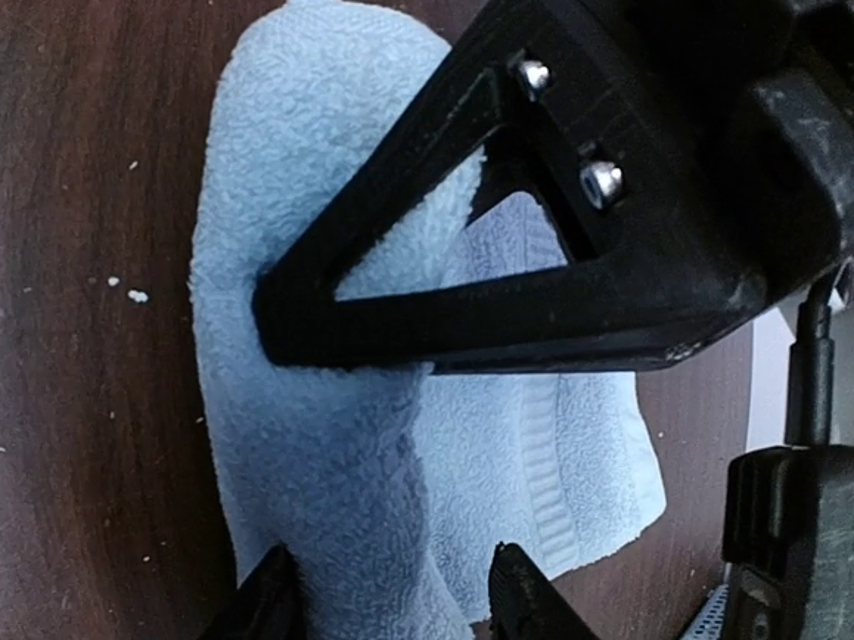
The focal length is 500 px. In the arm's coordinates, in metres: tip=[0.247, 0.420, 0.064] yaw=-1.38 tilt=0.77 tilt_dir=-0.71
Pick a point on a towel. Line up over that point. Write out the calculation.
Towel: pixel (338, 463)
Spot straight below the gripper: (397, 570)
Gap right in the picture ≈ -0.012 m
Gap up in the picture ≈ 0.025 m
Picture right, in the arm's axes = (cos(yaw), sin(yaw)) = (cos(-1.38), sin(-1.38)) = (0.190, -0.982)
Picture up, in the arm's axes = (-sin(yaw), cos(yaw)) = (0.982, 0.190)
Move = gap right × picture right + gap up × picture up = -0.012 × (0.190, -0.982) + 0.025 × (0.982, 0.190) = (0.022, 0.017) m
New position = tip + move = (0.247, 0.420) + (0.022, 0.017) = (0.269, 0.437) m
Distance to move = √(0.022² + 0.017²) = 0.028 m
Already lined up (within 0.02 m)? 0.028 ≥ 0.02, so no
